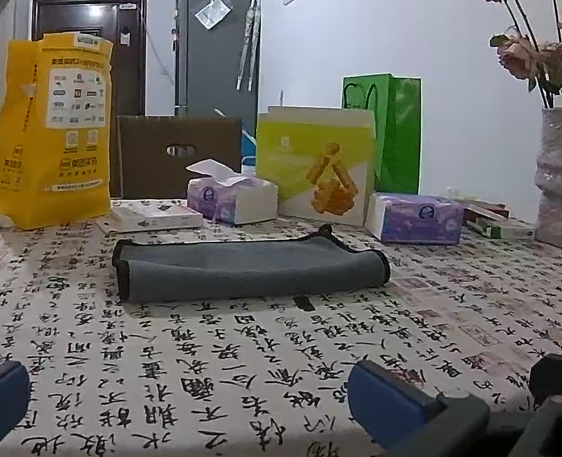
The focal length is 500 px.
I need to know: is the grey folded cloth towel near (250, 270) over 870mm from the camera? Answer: No.
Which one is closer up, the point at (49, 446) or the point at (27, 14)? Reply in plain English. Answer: Looking at the point at (49, 446) and the point at (27, 14), what sits nearer the lens is the point at (49, 446).
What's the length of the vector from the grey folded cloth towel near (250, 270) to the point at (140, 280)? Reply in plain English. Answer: Measured point to point, the grey folded cloth towel near (250, 270) and the point at (140, 280) are 112mm apart.
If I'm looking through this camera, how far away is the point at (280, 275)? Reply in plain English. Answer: In this image, the depth of the point at (280, 275) is roughly 511mm.
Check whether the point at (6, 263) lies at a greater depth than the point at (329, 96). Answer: No.
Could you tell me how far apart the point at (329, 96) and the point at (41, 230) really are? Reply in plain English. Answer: Between the point at (329, 96) and the point at (41, 230), the distance is 1725mm.
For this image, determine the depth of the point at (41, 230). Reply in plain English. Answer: The point at (41, 230) has a depth from the camera of 722mm.
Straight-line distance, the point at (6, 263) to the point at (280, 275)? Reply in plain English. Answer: Between the point at (6, 263) and the point at (280, 275), the distance is 338mm.
